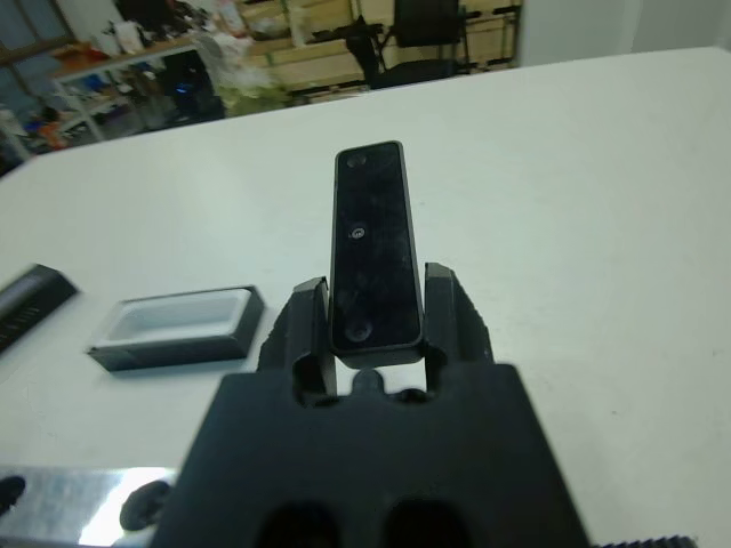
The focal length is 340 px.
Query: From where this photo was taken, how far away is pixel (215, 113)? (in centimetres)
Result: around 308 centimetres
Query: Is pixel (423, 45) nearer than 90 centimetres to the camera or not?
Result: no
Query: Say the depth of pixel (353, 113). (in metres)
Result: around 0.54 metres
